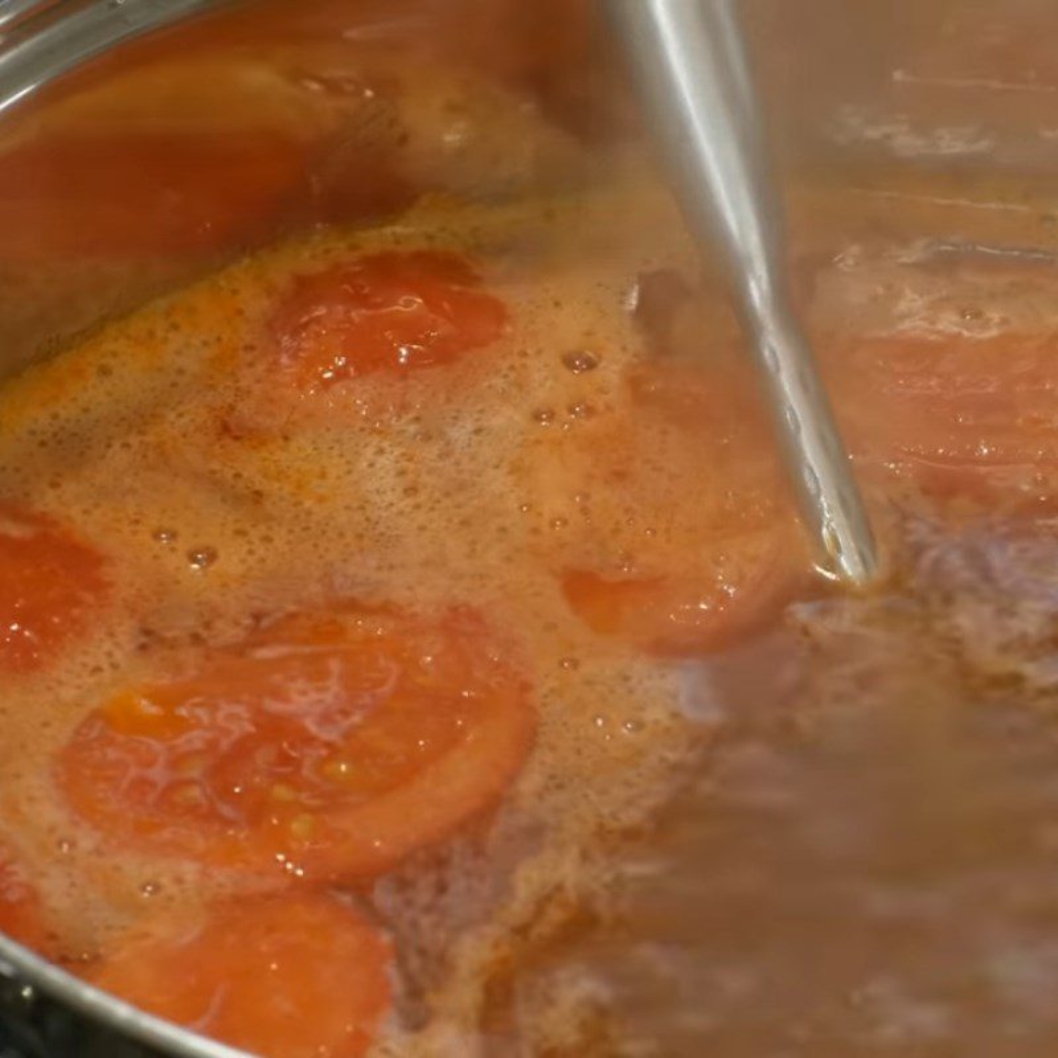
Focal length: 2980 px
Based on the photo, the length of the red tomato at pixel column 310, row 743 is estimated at 0.062m.
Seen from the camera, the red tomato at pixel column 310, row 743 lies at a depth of 0.391m.
